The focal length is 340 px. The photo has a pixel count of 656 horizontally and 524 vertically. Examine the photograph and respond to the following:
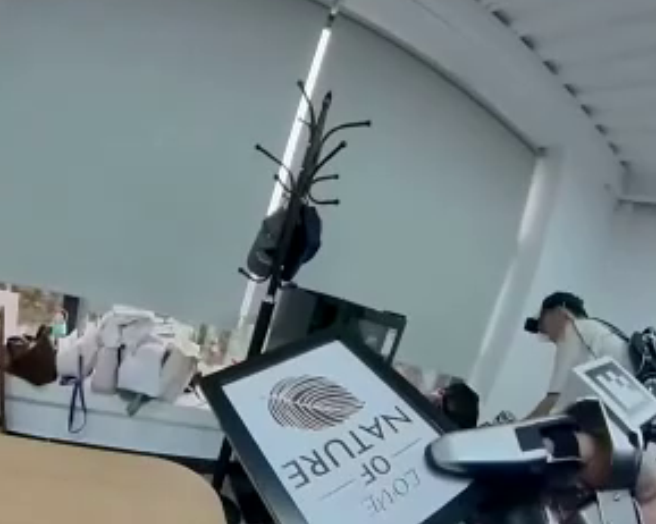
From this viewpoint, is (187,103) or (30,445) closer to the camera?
(30,445)

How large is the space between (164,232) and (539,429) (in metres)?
1.563

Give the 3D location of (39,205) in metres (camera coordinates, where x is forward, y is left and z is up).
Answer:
(1.225, 1.219, 0.334)

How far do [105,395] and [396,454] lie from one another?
56.83 inches

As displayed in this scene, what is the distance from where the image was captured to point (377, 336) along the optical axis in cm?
123.7

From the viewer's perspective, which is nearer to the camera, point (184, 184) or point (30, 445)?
point (30, 445)

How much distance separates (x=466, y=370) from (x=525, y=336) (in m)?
0.468

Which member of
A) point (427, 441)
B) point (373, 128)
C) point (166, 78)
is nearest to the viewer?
point (427, 441)

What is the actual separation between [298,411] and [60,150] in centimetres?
164.4

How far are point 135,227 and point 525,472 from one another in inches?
62.99

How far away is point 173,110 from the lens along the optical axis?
147.5cm

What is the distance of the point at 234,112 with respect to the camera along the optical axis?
159.6 centimetres

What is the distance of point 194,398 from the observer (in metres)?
1.421

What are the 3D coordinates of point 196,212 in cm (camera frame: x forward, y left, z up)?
(153.4, 58.7, 24.9)

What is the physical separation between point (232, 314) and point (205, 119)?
92.9 cm

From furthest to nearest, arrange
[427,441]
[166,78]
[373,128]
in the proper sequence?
[373,128] > [166,78] > [427,441]

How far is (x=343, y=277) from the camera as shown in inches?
72.11

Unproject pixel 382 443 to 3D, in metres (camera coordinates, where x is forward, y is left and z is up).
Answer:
(0.220, -0.043, -0.124)

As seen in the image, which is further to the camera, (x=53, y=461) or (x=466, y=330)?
(x=466, y=330)

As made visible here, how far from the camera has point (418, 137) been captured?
6.583 ft

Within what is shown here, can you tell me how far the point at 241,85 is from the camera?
1605 mm

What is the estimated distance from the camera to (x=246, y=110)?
1.619m

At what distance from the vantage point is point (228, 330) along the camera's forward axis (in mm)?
1620
